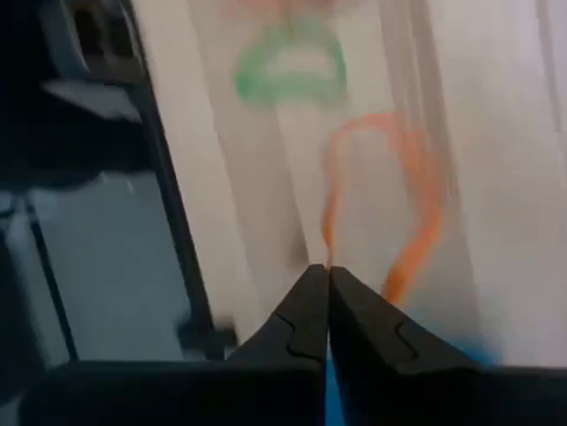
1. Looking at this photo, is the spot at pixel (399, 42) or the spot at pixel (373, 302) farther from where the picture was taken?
spot at pixel (399, 42)
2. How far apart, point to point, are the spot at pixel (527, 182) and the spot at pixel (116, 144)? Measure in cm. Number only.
27.6
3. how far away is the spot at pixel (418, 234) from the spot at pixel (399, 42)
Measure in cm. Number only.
10.1
